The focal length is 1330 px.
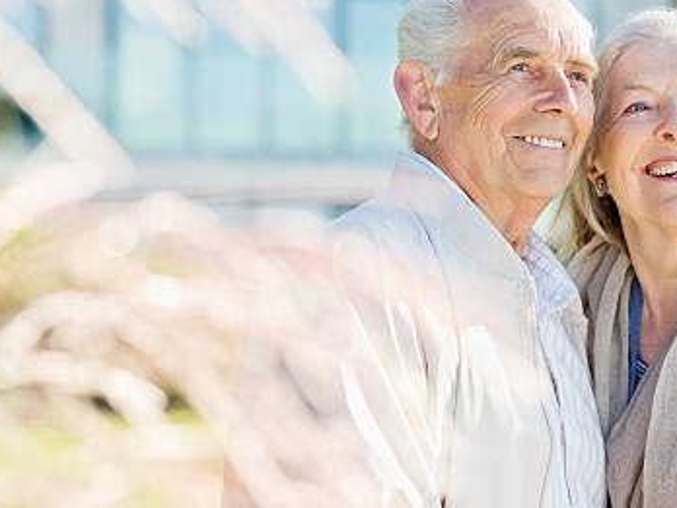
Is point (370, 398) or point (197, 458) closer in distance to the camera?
point (197, 458)

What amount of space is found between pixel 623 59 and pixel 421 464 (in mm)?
1193

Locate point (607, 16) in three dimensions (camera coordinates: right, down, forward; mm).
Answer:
(4600, -4050, 22425)

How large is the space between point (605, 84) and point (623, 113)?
0.10 meters

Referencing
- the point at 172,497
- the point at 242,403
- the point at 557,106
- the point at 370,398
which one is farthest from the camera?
the point at 557,106

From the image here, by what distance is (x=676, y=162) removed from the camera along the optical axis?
2891 mm

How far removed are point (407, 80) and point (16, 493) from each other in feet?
5.86

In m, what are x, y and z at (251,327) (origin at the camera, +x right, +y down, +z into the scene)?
(-0.09, 0.08, 1.43)

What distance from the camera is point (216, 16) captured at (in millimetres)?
1508

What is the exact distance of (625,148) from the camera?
9.68 feet

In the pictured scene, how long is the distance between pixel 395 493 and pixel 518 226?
81 centimetres

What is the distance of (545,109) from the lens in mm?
2780

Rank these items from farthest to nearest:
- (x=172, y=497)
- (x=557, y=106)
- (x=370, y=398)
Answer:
1. (x=557, y=106)
2. (x=370, y=398)
3. (x=172, y=497)

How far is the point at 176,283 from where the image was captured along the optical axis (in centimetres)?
141

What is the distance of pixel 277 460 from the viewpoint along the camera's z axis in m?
1.47

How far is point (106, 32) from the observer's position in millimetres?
21426

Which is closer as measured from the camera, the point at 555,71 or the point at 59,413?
the point at 59,413

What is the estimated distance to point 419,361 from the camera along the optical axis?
241cm

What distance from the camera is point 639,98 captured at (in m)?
2.98

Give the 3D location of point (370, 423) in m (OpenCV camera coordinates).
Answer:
(0.05, 0.28, 2.23)

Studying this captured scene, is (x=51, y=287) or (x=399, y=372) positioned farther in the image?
(x=399, y=372)

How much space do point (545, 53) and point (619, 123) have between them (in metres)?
0.30

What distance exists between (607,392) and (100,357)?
1.70 meters
